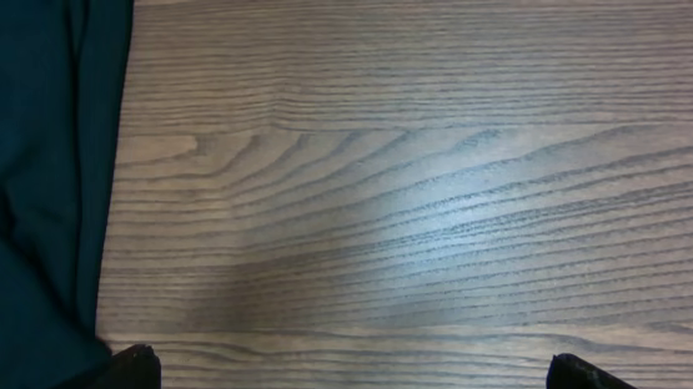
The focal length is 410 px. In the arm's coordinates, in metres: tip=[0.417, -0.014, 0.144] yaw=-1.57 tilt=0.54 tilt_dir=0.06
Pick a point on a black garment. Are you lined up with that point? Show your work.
Black garment: pixel (39, 48)
Spot straight below the gripper: (362, 302)
Error right in the image: about -0.199 m
Error up in the image: about 0.154 m
Image right, in the arm's axes = (cos(yaw), sin(yaw)) = (cos(-1.57), sin(-1.57)) = (0.001, -1.000)
Image up, in the arm's axes = (-sin(yaw), cos(yaw)) = (1.000, 0.001)
Move = error right * image right + error up * image up = -0.199 * (0.001, -1.000) + 0.154 * (1.000, 0.001) = (0.154, 0.199) m
New position = tip + move = (0.417, -0.014) + (0.154, 0.199) = (0.571, 0.185) m
Length of the move = sqrt(0.154^2 + 0.199^2) = 0.252 m
Lined up (within 0.02 m)? 0.252 >= 0.02, so no
